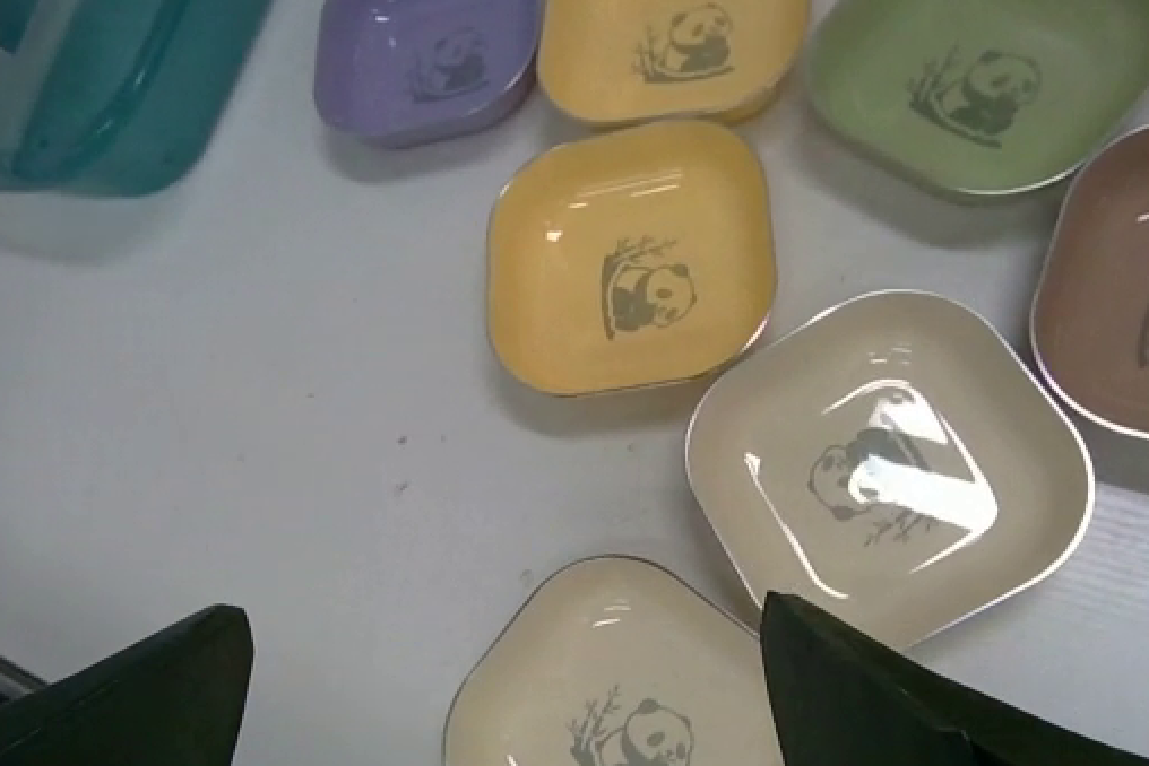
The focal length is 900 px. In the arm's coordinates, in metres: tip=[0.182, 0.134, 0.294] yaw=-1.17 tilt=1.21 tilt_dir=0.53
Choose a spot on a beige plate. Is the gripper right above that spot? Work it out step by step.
Beige plate: pixel (614, 762)
Where the gripper would land: (732, 727)
Error right in the picture ≈ -0.054 m
Error up in the picture ≈ -0.013 m
Picture right, in the arm's axes = (cos(yaw), sin(yaw)) = (cos(-1.17), sin(-1.17)) = (0.390, -0.921)
Picture up, in the arm's axes = (-sin(yaw), cos(yaw)) = (0.921, 0.390)
Move = error right · picture right + error up · picture up = -0.054 · (0.390, -0.921) + (-0.013) · (0.921, 0.390) = (-0.033, 0.045) m
Goal = tip + move = (0.182, 0.134) + (-0.033, 0.045) = (0.149, 0.179) m
Length of the move = √((-0.033)² + 0.045²) = 0.056 m
Lined up (within 0.02 m)? 0.056 ≥ 0.02, so no
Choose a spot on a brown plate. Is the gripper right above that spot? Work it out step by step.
Brown plate: pixel (1147, 292)
Where the gripper would land: (732, 727)
Error right in the picture ≈ 0.193 m
Error up in the picture ≈ 0.176 m
Picture right, in the arm's axes = (cos(yaw), sin(yaw)) = (cos(-1.17), sin(-1.17)) = (0.390, -0.921)
Picture up, in the arm's axes = (-sin(yaw), cos(yaw)) = (0.921, 0.390)
Move = error right · picture right + error up · picture up = 0.193 · (0.390, -0.921) + 0.176 · (0.921, 0.390) = (0.237, -0.109) m
Goal = tip + move = (0.182, 0.134) + (0.237, -0.109) = (0.419, 0.025) m
Length of the move = √(0.237² + (-0.109)²) = 0.261 m
Lined up (within 0.02 m)? 0.261 ≥ 0.02, so no
